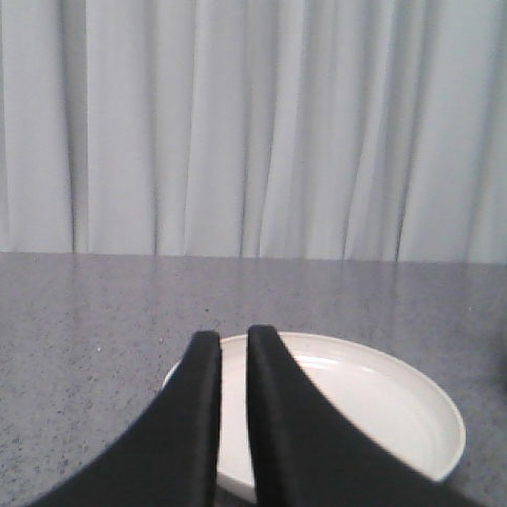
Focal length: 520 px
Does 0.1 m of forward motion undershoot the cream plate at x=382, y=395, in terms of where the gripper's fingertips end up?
Yes

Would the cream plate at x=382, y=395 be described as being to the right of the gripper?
Yes

